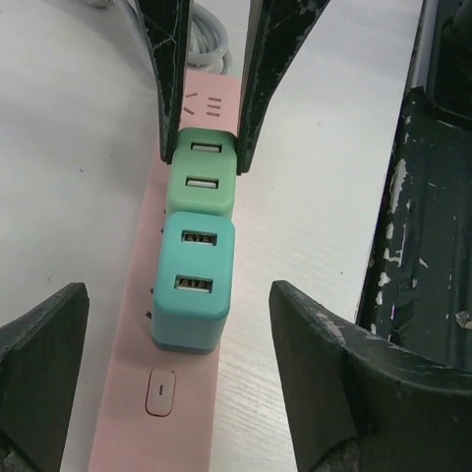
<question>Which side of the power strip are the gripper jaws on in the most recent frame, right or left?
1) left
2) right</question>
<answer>2) right</answer>
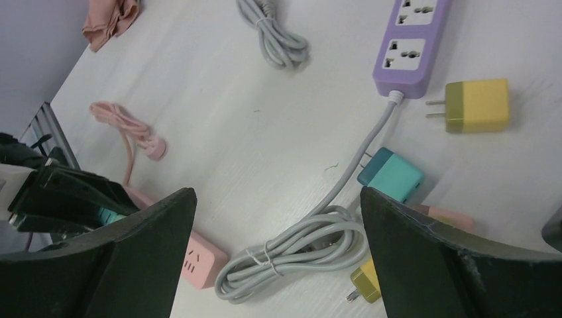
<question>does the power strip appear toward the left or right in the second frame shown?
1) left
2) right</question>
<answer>2) right</answer>
